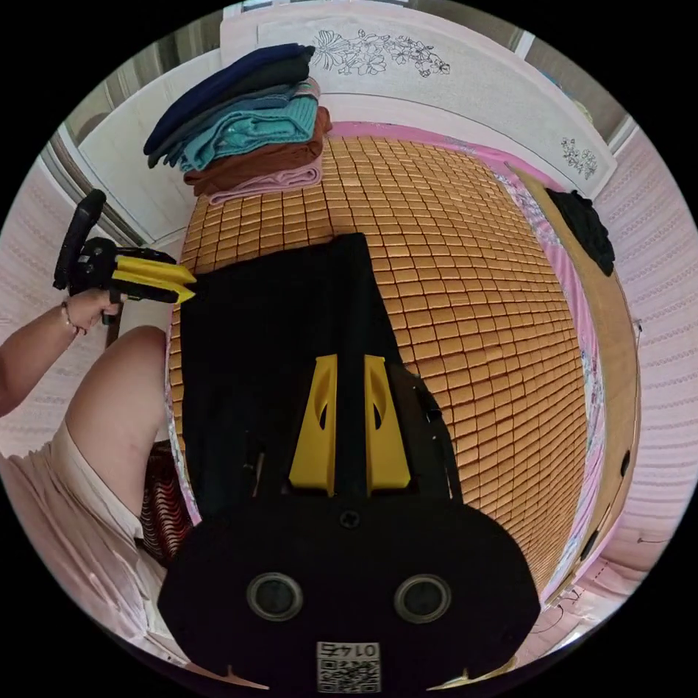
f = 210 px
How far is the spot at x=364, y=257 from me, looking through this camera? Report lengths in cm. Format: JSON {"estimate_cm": 27.8}
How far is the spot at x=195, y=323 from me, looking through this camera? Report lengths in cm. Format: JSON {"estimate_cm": 24.3}
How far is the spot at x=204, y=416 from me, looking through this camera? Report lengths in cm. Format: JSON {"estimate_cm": 21.8}
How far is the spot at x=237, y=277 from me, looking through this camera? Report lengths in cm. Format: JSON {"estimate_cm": 26.4}
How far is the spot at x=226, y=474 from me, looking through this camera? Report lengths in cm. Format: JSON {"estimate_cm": 20.5}
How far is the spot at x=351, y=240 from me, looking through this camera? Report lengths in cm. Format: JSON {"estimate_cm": 28.4}
